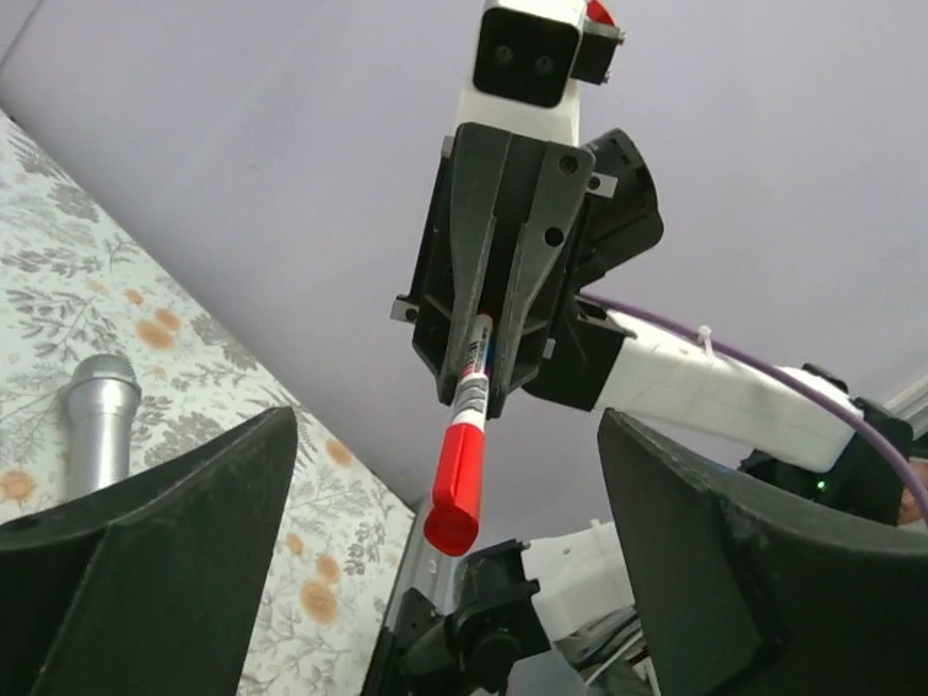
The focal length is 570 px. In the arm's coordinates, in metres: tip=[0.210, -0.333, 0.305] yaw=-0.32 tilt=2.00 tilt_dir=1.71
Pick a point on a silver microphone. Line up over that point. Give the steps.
Silver microphone: pixel (105, 392)
Going straight down, the gripper lands at: (447, 421)
Gap right in the picture ≈ -0.130 m
Gap up in the picture ≈ 0.242 m
Picture right, in the arm's axes = (cos(yaw), sin(yaw)) = (cos(-0.32), sin(-0.32)) = (0.949, -0.315)
Picture up, in the arm's axes = (-sin(yaw), cos(yaw)) = (0.315, 0.949)
Move = gap right · picture right + gap up · picture up = -0.130 · (0.949, -0.315) + 0.242 · (0.315, 0.949) = (-0.047, 0.271) m
New position = tip + move = (0.210, -0.333) + (-0.047, 0.271) = (0.163, -0.062) m
Length of the move = √((-0.047)² + 0.271²) = 0.275 m
Lined up already (within 0.02 m)? 0.275 ≥ 0.02, so no
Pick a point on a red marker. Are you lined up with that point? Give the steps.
Red marker: pixel (453, 522)
Going straight down, the gripper lands at: (447, 421)
Gap right in the picture ≈ 0.008 m
Gap up in the picture ≈ -0.032 m
Picture right, in the arm's axes = (cos(yaw), sin(yaw)) = (cos(-0.32), sin(-0.32)) = (0.949, -0.315)
Picture up, in the arm's axes = (-sin(yaw), cos(yaw)) = (0.315, 0.949)
Move = gap right · picture right + gap up · picture up = 0.008 · (0.949, -0.315) + (-0.032) · (0.315, 0.949) = (-0.002, -0.033) m
New position = tip + move = (0.210, -0.333) + (-0.002, -0.033) = (0.208, -0.366) m
Length of the move = √((-0.002)² + (-0.033)²) = 0.033 m
Lined up (within 0.02 m)? 0.033 ≥ 0.02, so no
